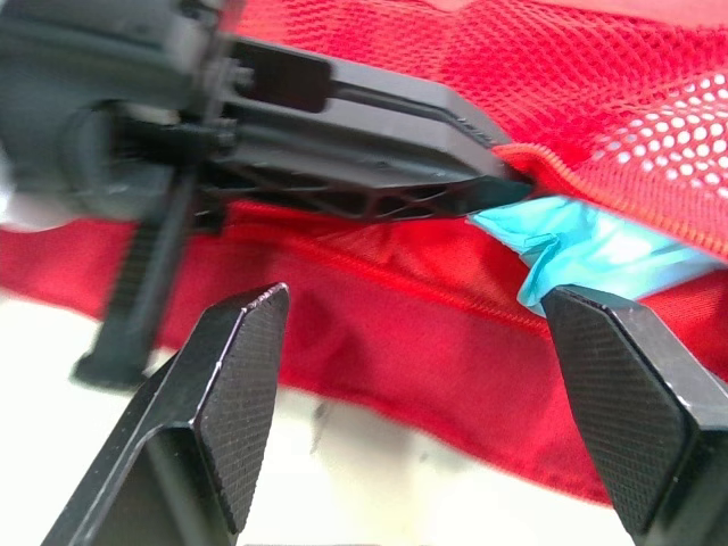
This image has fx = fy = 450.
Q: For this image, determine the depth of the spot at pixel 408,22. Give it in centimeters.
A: Depth: 16.2 cm.
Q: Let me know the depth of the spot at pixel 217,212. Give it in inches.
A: The spot at pixel 217,212 sits about 4.3 in away.
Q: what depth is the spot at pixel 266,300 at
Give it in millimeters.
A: Its depth is about 89 mm.
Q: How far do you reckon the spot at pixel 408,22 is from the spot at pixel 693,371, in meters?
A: Roughly 0.149 m in a straight line.
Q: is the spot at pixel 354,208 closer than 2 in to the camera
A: no
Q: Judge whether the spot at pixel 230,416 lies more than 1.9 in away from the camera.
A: yes
